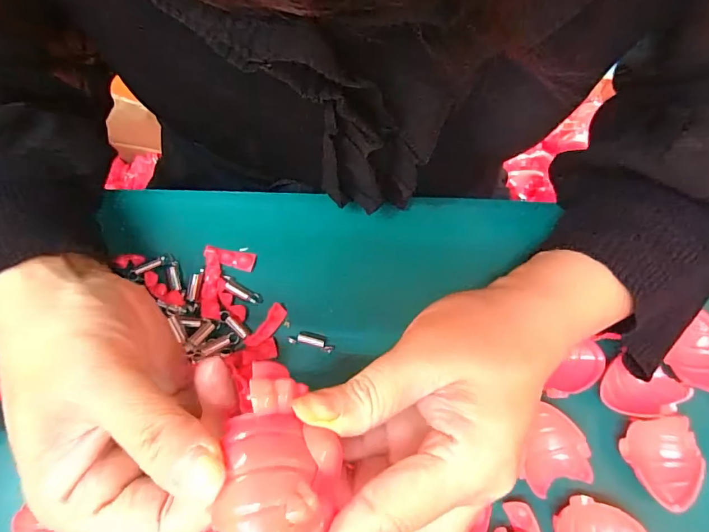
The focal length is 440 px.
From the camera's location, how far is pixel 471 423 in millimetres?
149

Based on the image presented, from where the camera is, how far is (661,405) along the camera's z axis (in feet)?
0.790

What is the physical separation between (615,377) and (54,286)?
0.940 ft

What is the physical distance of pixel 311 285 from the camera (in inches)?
10.71

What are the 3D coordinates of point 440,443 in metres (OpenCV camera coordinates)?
(0.029, 0.060, 0.148)

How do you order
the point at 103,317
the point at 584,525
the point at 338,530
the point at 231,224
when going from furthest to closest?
the point at 231,224 > the point at 584,525 > the point at 103,317 > the point at 338,530

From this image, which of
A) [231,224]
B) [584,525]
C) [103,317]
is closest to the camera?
[103,317]

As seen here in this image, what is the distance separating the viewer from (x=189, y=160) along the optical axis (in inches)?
12.54

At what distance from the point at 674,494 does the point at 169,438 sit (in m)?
0.251

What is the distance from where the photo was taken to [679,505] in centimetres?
22.5

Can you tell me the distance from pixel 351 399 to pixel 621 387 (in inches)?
7.20

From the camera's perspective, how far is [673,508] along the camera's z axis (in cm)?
22.4

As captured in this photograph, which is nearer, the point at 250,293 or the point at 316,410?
the point at 316,410

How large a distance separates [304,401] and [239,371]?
4.23 inches

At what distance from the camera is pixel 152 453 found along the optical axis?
5.29 inches

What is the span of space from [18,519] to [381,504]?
0.204 meters

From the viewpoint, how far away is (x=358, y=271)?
0.907ft

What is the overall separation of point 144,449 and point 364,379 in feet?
0.245

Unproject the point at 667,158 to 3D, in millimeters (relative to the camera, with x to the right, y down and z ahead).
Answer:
(154, -53, 214)

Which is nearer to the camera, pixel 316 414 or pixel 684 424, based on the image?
pixel 316 414

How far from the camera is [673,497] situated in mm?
227

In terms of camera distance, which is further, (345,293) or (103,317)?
(345,293)

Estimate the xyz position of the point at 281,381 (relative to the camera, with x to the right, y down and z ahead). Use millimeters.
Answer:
(-26, 42, 157)
